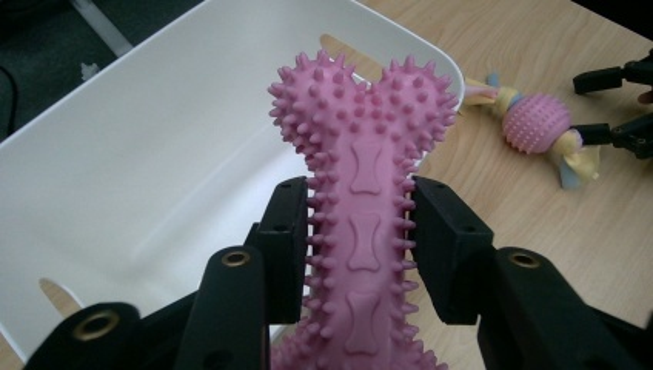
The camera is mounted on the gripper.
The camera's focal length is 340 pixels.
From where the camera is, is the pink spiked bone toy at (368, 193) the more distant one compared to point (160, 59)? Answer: no
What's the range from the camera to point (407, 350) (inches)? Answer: Approximately 2.9 in.
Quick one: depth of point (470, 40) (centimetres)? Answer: That's 41.4 cm.
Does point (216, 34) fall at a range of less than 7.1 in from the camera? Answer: no
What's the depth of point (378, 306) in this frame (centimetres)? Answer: 7.3 cm.
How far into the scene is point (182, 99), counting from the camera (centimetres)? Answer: Approximately 26.0 cm.
